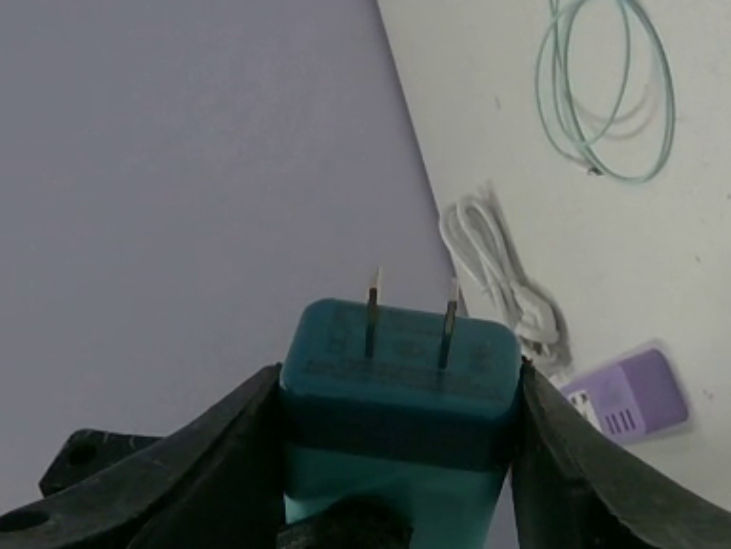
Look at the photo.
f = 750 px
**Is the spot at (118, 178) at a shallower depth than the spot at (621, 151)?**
Nope

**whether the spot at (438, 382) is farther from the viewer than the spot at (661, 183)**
Nope

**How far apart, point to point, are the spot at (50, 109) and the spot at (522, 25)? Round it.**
Roughly 47 cm in a straight line.

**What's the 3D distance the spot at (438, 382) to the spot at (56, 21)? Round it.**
That's roughly 75 cm.

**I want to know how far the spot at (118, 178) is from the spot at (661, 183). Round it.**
My estimate is 54 cm.

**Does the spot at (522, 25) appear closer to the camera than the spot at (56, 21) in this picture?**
Yep

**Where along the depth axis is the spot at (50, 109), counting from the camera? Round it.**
The spot at (50, 109) sits about 75 cm away.

